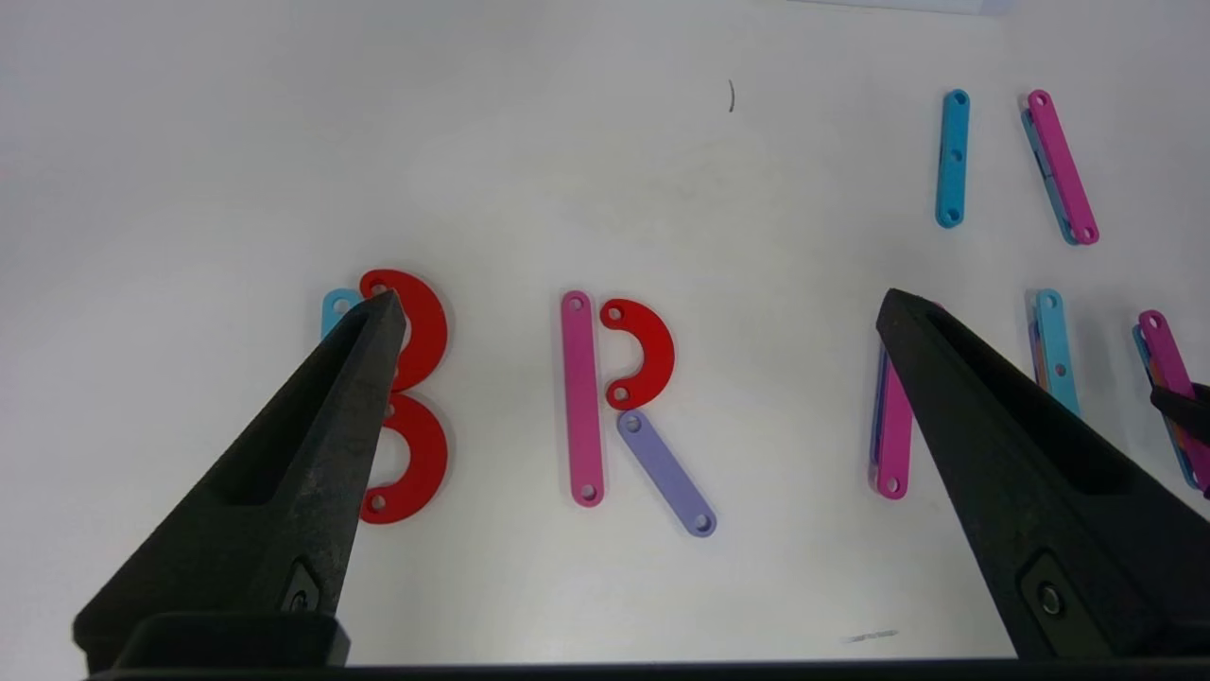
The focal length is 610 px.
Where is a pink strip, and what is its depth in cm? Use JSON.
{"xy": [578, 305], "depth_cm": 38.0}
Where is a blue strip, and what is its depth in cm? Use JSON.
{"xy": [956, 110], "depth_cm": 47.5}
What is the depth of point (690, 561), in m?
0.359
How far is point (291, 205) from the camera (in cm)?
36.5
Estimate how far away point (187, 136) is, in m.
0.364
